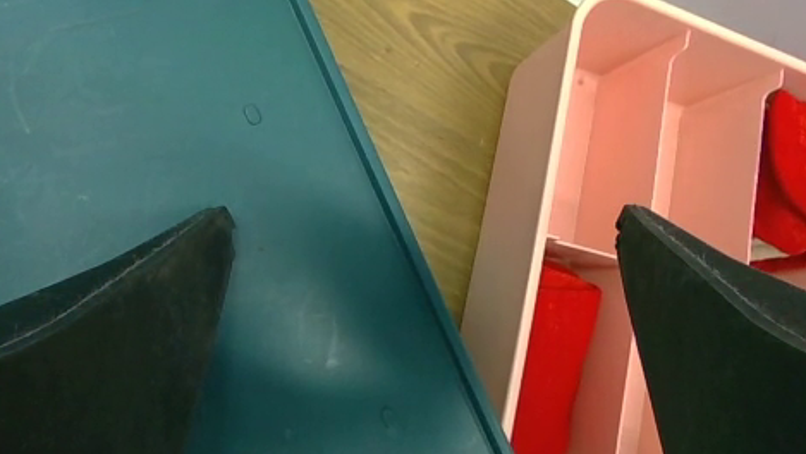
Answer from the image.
end effector lateral offset to the box lid at (69, 62): 7.9 centimeters to the left
